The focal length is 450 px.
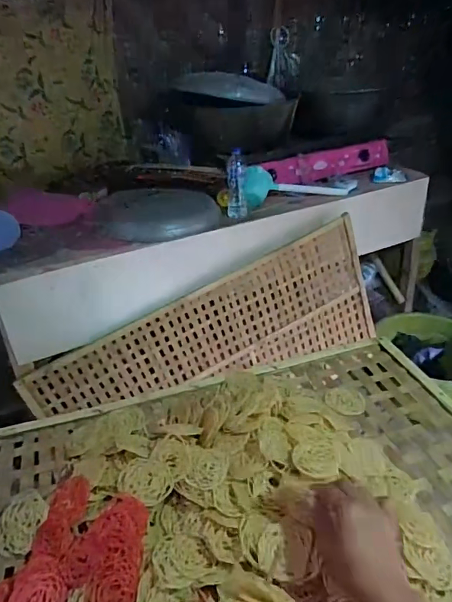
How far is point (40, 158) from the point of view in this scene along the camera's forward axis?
181.9cm

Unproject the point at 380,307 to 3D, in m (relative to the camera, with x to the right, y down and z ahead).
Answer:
(0.777, 0.034, 2.271)

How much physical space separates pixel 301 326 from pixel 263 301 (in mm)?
216

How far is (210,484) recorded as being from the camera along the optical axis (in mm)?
601

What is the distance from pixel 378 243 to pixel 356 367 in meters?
1.413

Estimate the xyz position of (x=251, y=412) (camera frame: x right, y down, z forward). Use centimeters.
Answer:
(4.0, 17.6, 70.9)

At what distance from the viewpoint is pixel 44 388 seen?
4.641ft

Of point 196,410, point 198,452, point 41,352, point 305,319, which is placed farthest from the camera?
point 305,319

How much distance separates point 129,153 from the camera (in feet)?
6.534

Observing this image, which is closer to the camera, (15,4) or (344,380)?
(344,380)

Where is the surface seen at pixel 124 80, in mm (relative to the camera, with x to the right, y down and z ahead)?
(-437, -952, 1942)

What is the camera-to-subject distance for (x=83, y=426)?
2.636 ft

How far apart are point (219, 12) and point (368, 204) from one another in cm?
106.1

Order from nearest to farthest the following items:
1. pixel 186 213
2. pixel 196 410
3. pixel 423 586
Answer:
pixel 423 586 < pixel 196 410 < pixel 186 213

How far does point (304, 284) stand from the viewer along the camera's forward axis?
1.708 m

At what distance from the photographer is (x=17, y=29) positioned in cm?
160.6

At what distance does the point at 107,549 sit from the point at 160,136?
1.770m

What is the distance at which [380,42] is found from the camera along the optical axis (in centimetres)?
233.1

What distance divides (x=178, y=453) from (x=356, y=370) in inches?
16.25

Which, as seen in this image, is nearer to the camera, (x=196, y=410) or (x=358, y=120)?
(x=196, y=410)

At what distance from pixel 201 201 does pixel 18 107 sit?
79.4cm

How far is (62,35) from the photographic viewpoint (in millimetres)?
1731

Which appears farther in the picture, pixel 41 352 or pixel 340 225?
pixel 340 225
